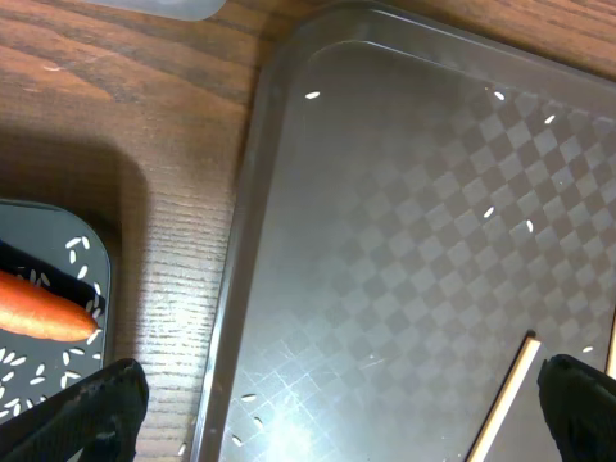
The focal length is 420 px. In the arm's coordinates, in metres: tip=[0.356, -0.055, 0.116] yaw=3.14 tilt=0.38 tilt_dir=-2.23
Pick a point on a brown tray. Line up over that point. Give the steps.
Brown tray: at (462, 168)
Where the gripper would land: (285, 261)
Gap right in the image ≈ 0.095 m
Gap up in the image ≈ 0.047 m
Image right, in the arm's axes = (cos(yaw), sin(yaw)) = (cos(3.14), sin(3.14)) = (-1.000, 0.002)
Image up, in the arm's axes = (-sin(yaw), cos(yaw)) = (-0.002, -1.000)
Move = gap right * image right + gap up * image up = 0.095 * (-1.000, 0.002) + 0.047 * (-0.002, -1.000) = (-0.095, -0.047) m
Goal = tip + move = (0.356, -0.055) + (-0.095, -0.047) = (0.261, -0.102) m
Distance to move = sqrt((-0.095)^2 + (-0.047)^2) = 0.106 m
Lined up already (within 0.02 m)? 0.106 >= 0.02, so no
